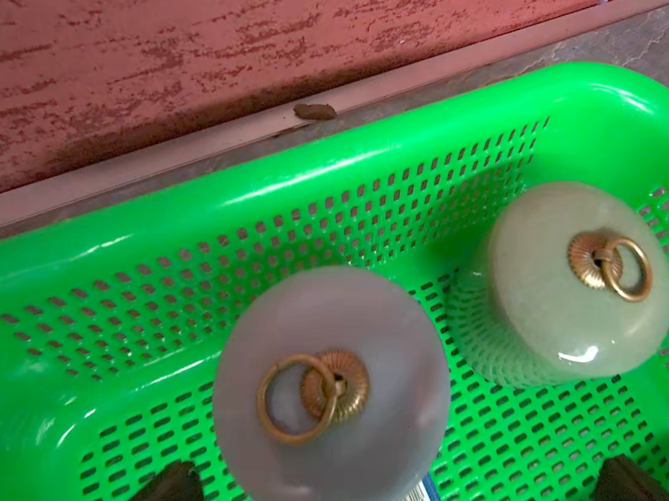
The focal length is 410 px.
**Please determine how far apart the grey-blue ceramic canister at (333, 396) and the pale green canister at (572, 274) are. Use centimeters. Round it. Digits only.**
10

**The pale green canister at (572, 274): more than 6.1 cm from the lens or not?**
Yes.

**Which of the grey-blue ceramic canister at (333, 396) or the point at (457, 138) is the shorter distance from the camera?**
grey-blue ceramic canister at (333, 396)

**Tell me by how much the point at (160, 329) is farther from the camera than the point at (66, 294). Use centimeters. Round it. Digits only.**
4

